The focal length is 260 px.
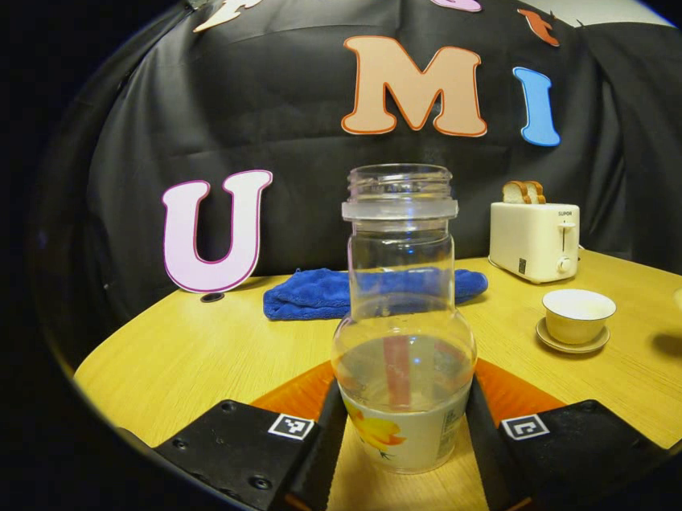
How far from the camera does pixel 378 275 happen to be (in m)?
0.082

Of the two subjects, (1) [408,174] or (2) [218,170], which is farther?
(2) [218,170]

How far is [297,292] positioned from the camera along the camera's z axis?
371 mm

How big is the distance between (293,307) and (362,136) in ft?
1.312

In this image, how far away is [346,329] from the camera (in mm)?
95

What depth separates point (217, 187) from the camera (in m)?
0.504

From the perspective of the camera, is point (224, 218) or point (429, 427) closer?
point (429, 427)

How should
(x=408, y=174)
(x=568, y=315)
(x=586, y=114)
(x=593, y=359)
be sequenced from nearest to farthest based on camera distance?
1. (x=408, y=174)
2. (x=593, y=359)
3. (x=568, y=315)
4. (x=586, y=114)

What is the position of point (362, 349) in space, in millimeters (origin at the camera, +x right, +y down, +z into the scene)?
(6, 38, 86)

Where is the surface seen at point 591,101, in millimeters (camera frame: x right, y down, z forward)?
(691, -536, 342)

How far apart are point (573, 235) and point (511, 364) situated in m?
0.315

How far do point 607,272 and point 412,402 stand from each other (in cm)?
57.8

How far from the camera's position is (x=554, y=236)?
0.314 meters

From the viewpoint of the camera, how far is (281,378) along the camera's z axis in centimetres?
22.2

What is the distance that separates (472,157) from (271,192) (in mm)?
465

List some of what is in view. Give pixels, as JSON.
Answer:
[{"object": "clear water bottle", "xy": [402, 307]}, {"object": "white teacup", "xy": [578, 312]}]

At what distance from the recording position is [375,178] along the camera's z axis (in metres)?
0.076

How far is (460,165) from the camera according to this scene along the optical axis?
0.510 m
